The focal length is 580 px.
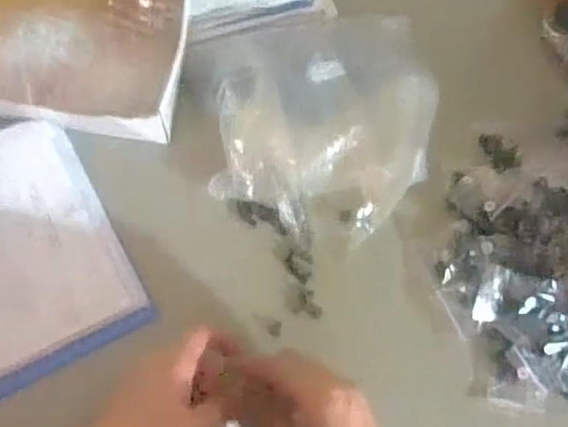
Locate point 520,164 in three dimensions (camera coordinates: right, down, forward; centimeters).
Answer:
(22.5, -4.5, 57.9)

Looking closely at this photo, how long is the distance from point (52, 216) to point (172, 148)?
130 mm

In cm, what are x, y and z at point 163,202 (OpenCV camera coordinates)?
(-11.6, -1.0, 54.3)

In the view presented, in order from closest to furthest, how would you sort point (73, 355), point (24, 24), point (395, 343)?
point (73, 355)
point (395, 343)
point (24, 24)

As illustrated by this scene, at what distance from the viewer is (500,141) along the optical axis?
0.611 m

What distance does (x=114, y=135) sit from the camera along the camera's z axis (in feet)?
1.815

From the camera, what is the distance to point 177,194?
54.7 cm

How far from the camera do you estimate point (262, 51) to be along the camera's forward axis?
54.3cm

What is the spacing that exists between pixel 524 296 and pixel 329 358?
0.175 meters

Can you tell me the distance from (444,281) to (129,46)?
0.381 metres

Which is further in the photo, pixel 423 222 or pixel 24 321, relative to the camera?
pixel 423 222

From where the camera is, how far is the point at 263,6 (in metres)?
0.625

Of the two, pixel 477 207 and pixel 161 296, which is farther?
pixel 477 207

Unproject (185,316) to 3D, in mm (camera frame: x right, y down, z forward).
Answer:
(-87, 91, 496)

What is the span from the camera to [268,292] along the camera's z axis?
1.705 ft

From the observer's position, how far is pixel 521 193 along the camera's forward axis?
55.3 cm

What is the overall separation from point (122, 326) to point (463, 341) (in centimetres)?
30.0

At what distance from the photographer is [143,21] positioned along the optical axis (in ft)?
1.912

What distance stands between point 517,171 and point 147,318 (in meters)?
0.374

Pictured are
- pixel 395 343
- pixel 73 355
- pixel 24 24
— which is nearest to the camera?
pixel 73 355

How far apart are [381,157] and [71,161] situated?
29.1cm

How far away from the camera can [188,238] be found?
20.93 inches

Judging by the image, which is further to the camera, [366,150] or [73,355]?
[366,150]
